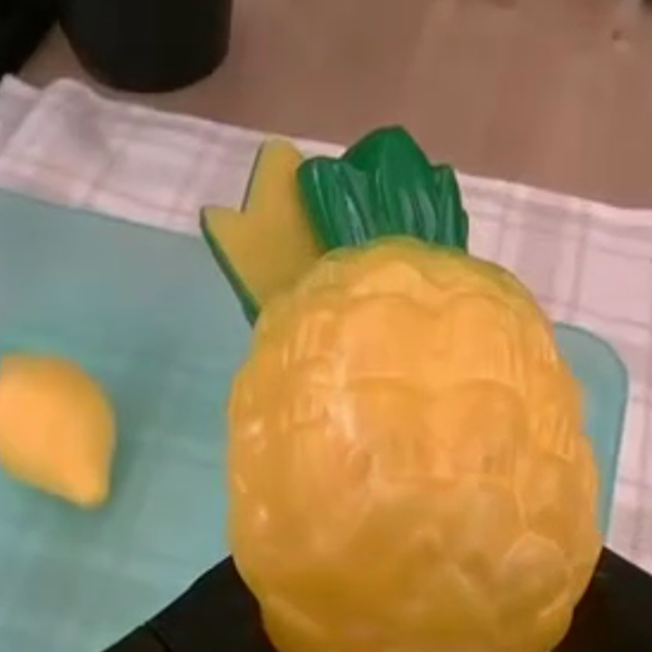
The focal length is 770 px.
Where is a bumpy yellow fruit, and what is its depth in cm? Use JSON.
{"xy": [417, 472], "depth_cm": 6.4}
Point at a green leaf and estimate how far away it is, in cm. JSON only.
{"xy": [379, 196], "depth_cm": 9.0}
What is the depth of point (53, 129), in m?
0.362
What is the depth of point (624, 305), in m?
0.334
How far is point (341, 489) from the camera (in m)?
0.064
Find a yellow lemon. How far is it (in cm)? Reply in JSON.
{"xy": [46, 412], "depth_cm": 25.4}
